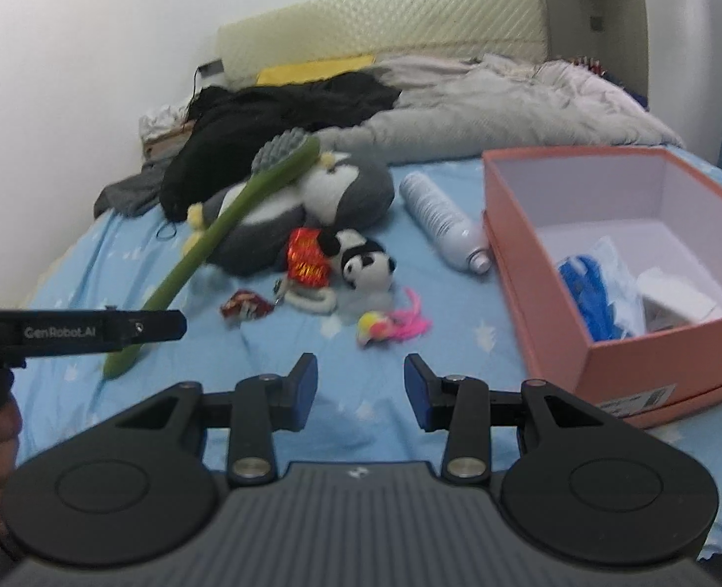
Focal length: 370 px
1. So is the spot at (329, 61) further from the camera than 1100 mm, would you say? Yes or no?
yes
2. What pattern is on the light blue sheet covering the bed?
The blue sheet has a pattern of pale, star-like shapes.
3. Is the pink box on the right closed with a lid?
No, the box is open at the top.
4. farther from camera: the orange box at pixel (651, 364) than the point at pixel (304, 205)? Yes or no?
no
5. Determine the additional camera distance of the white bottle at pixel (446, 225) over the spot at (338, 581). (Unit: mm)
By about 405 mm.
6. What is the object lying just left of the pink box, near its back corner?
A white bottle or canister
